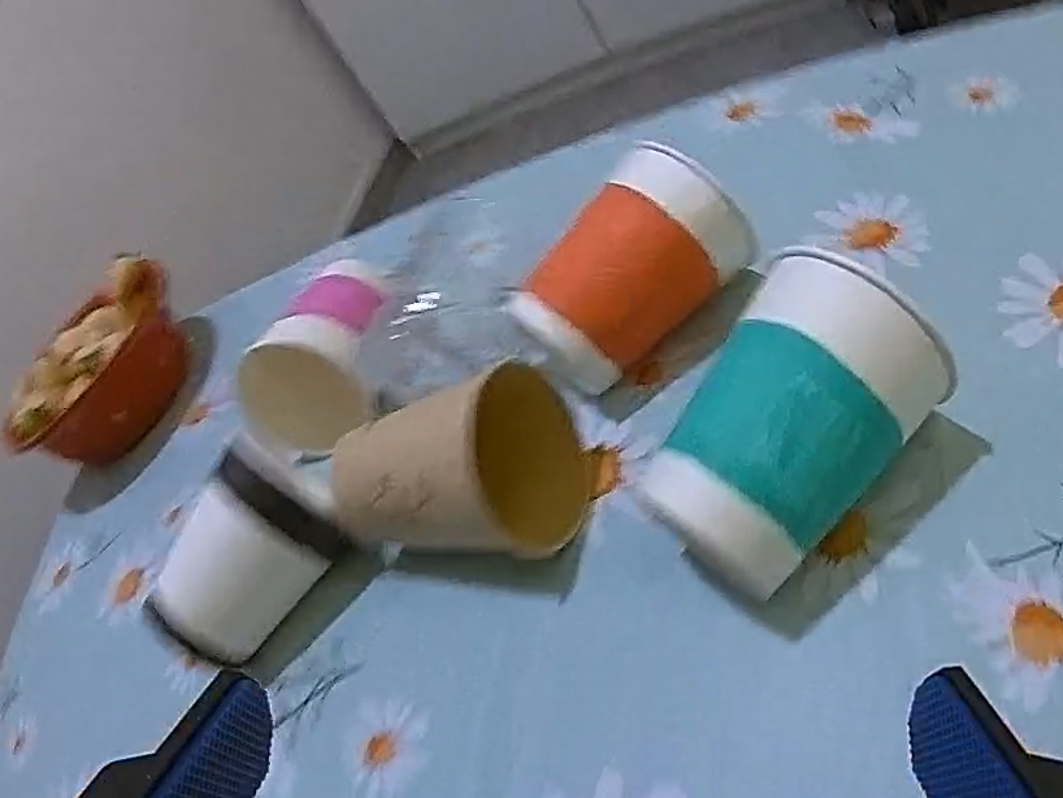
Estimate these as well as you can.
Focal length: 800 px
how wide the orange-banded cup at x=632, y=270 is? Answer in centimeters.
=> Something like 6.2cm.
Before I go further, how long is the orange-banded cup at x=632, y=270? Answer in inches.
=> About 3.8in, I think.
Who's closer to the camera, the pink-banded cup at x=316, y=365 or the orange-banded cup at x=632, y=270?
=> The orange-banded cup, it seems.
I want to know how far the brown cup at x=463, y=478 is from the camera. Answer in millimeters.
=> It's about 260mm away.
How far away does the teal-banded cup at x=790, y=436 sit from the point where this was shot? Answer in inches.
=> Approximately 8.5in.
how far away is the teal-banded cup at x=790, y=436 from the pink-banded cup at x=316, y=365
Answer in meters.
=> Just about 0.236m.
